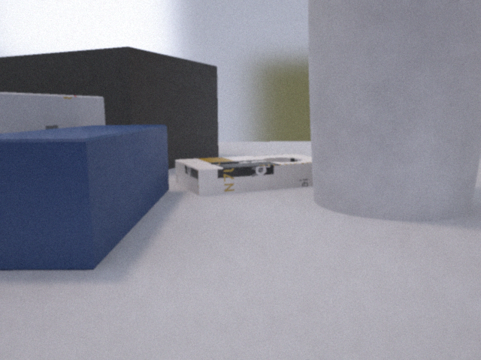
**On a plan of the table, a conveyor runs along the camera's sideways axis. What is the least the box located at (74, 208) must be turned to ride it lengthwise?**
90 degrees

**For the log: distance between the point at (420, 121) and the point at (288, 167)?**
9.1 cm

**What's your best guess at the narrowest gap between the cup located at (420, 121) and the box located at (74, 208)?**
7.5 cm

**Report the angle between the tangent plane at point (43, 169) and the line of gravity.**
0 degrees

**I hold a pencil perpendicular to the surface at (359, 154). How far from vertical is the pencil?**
86 degrees

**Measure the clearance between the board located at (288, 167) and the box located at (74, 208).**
1.1 cm

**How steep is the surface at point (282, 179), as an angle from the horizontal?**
90 degrees

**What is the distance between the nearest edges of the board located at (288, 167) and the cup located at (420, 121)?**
1.5 cm

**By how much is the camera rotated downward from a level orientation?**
10 degrees

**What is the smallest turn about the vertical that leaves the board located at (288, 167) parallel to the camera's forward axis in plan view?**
67 degrees

